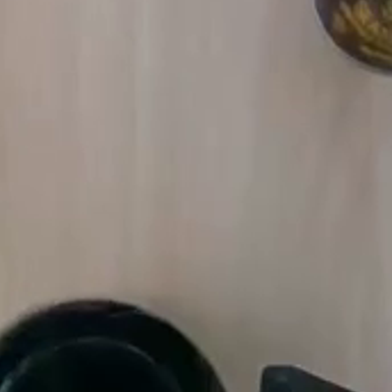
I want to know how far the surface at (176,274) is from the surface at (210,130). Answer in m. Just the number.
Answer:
0.042
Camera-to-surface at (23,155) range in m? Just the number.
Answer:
0.217
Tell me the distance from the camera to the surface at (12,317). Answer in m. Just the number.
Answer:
0.211
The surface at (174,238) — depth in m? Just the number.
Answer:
0.217
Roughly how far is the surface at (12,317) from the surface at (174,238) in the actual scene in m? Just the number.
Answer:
0.053
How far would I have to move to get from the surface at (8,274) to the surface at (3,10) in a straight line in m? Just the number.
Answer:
0.080
